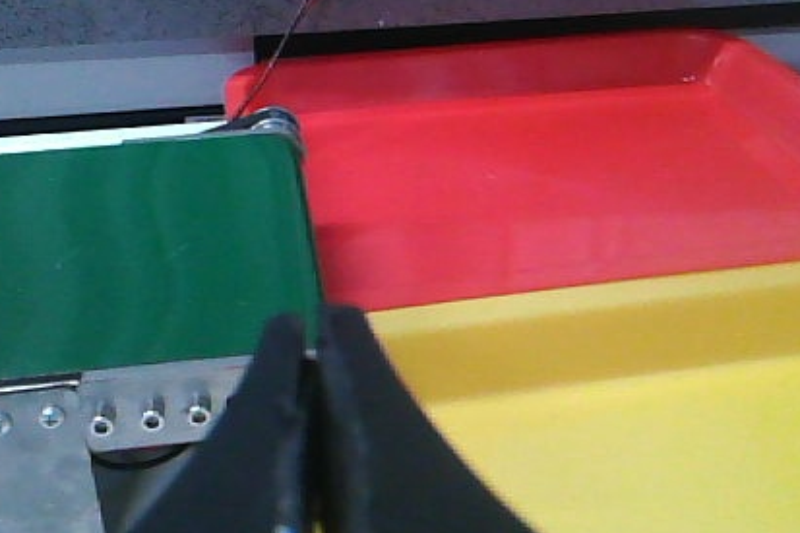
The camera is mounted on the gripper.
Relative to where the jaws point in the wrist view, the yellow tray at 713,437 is 6.1 inches down.
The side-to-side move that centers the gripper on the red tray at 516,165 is 4.4 inches to the right.
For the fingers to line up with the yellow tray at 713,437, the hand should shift 5.6 inches to the right.
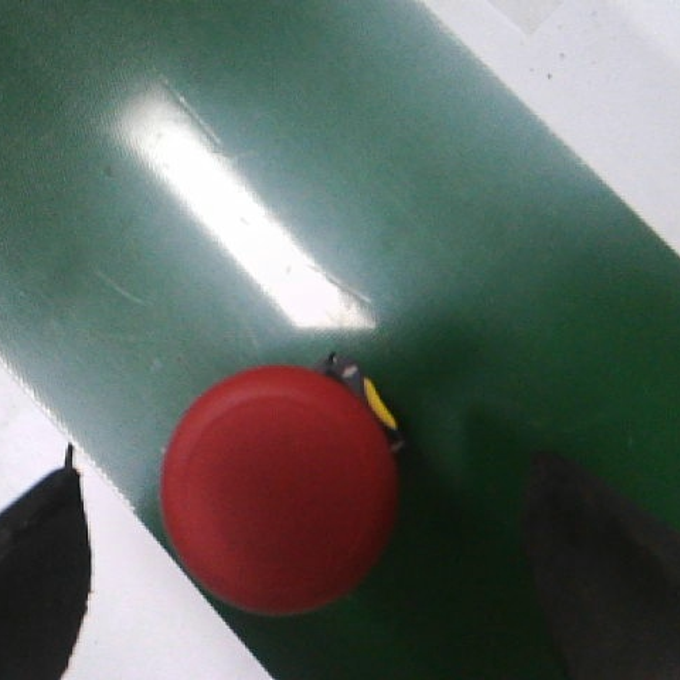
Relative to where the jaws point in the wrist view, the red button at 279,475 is 0.3 inches up.
